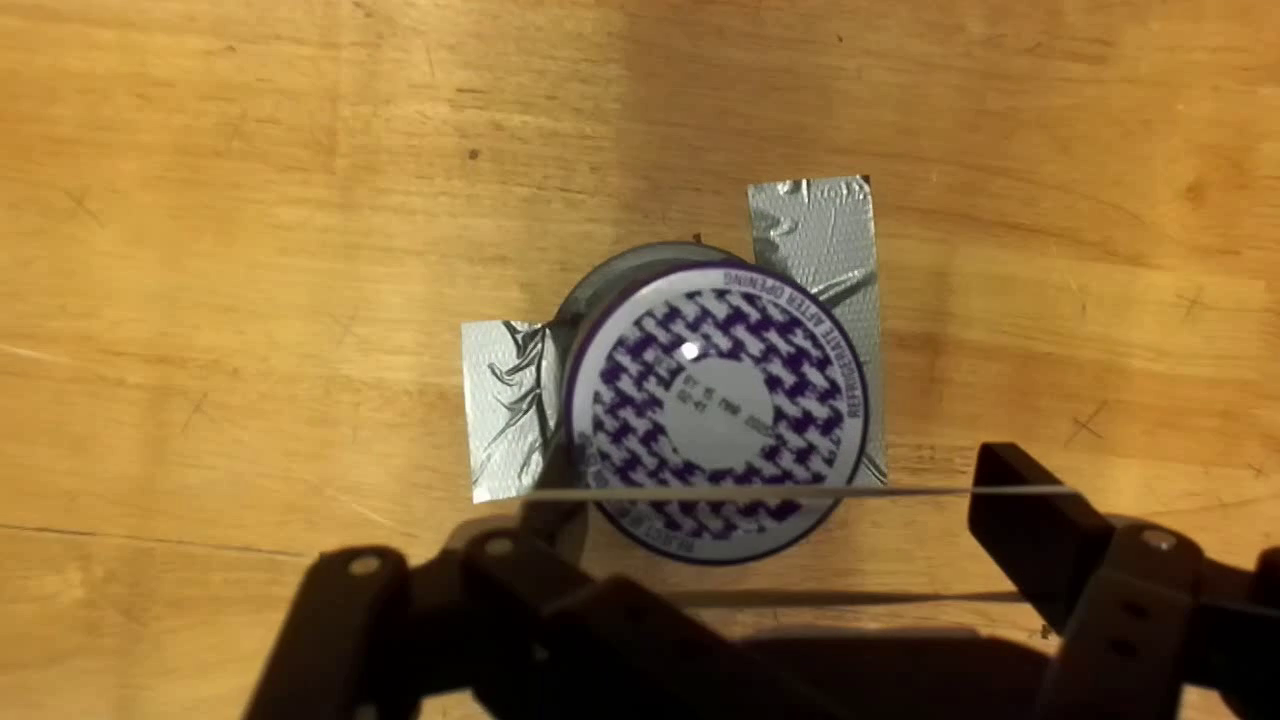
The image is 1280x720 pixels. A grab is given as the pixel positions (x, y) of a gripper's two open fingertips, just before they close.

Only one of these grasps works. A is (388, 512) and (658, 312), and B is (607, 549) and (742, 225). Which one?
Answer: B

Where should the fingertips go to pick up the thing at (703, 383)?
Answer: [[587, 532], [819, 267]]

